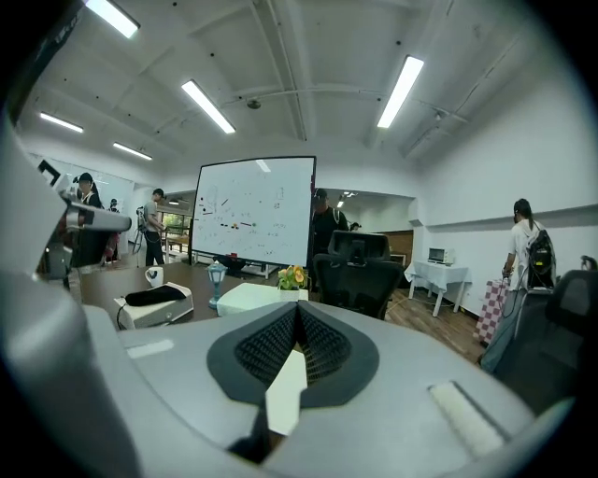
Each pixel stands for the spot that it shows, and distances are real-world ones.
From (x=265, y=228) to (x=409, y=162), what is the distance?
373.3 centimetres

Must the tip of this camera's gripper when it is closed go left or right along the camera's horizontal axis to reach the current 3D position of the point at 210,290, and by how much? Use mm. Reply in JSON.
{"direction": "left", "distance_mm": 449}

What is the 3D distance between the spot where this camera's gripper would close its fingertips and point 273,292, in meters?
0.525

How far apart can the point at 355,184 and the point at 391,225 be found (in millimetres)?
2238

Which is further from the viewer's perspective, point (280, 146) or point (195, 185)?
point (195, 185)

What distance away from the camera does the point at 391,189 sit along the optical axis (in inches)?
110.19

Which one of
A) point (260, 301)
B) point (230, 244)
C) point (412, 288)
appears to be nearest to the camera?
point (260, 301)

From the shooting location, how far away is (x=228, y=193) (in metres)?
1.165

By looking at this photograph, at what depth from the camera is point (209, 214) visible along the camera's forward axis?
1.195 m

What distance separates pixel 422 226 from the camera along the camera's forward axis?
264.5cm

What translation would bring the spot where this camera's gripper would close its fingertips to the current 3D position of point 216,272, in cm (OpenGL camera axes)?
(-31.3, -9.1, -38.2)

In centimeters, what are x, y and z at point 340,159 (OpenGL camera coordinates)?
(93.1, 173.3, -295.7)

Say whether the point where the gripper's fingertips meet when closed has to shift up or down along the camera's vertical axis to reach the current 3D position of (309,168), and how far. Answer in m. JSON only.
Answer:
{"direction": "up", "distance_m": 0.575}

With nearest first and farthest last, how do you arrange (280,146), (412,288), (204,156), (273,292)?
1. (273,292)
2. (412,288)
3. (280,146)
4. (204,156)

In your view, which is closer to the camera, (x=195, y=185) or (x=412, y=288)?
(x=412, y=288)

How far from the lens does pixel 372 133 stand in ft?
8.202

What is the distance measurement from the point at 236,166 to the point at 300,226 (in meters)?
0.809

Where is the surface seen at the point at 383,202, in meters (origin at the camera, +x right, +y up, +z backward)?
(2.978, 1.162, -4.555)

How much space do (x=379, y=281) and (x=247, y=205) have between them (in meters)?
1.104

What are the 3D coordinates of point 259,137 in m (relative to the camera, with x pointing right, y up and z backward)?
(-1.064, 2.549, -3.219)

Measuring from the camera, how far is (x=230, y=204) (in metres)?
1.160

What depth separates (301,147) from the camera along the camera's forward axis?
3.079 meters

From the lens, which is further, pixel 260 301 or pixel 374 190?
pixel 374 190

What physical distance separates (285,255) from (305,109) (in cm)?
271.2

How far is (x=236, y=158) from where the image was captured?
3.310 m

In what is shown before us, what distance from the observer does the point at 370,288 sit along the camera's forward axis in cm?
75.0

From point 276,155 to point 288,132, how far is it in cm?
67.0
